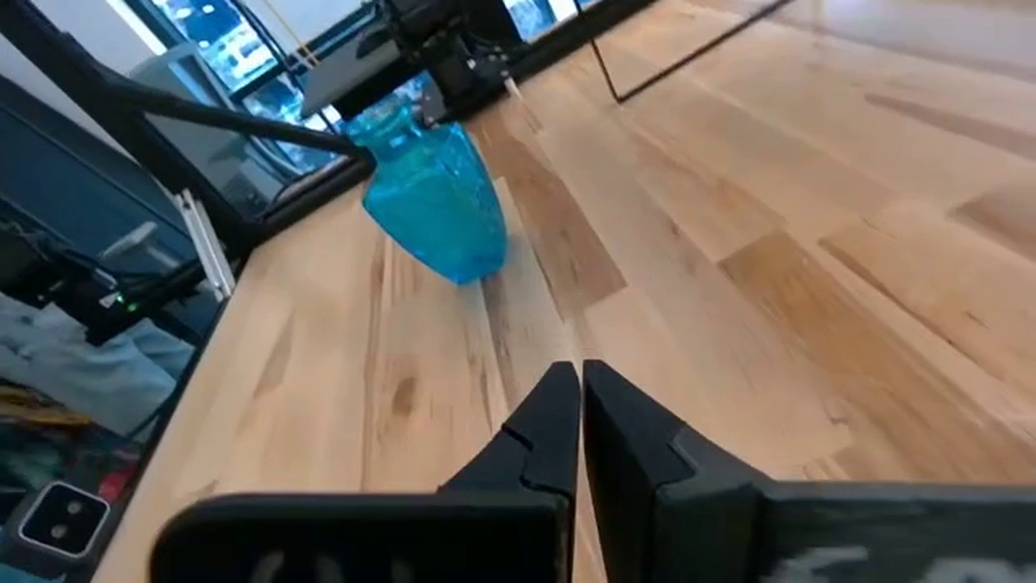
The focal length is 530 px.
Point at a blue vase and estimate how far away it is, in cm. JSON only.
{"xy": [429, 200], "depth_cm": 33.2}
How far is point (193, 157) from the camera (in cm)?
66.4
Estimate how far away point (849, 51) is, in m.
0.364
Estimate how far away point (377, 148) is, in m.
0.321
